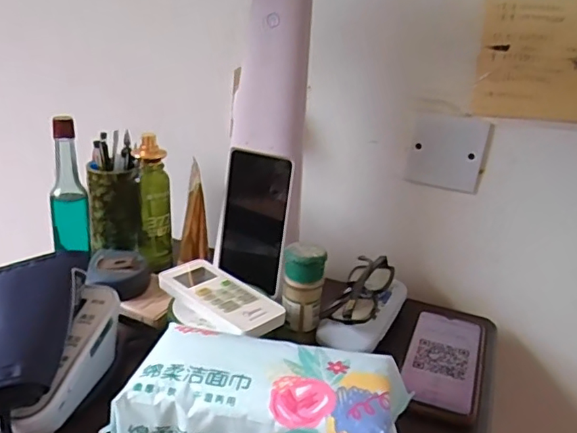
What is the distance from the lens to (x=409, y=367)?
1.701ft

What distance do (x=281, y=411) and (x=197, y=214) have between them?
0.864ft

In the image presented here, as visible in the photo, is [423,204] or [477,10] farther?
[423,204]

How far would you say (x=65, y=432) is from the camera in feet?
1.43

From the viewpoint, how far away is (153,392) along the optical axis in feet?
1.24

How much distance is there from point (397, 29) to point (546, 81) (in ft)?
0.53

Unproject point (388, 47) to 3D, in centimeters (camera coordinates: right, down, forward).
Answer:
(10.8, -18.2, 56.9)

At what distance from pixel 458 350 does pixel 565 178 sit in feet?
0.72

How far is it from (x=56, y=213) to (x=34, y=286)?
171 millimetres

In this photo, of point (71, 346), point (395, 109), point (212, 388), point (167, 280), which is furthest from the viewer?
point (395, 109)

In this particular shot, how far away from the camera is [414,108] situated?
0.58m

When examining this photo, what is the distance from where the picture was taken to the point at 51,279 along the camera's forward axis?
448 millimetres

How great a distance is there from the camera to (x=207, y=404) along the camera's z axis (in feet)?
1.22

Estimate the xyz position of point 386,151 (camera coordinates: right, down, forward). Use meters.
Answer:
(0.114, -0.076, 0.616)

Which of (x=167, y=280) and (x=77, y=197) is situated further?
(x=77, y=197)

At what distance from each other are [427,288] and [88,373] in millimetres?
397

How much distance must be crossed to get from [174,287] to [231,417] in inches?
6.89

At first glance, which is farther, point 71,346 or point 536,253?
point 536,253

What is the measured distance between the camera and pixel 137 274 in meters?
0.57

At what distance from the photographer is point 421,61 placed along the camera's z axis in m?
0.56

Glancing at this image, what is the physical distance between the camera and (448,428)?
0.46 metres

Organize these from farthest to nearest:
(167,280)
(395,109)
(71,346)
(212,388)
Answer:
1. (395,109)
2. (167,280)
3. (71,346)
4. (212,388)

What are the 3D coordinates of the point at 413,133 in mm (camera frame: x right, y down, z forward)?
(141, -93, 594)
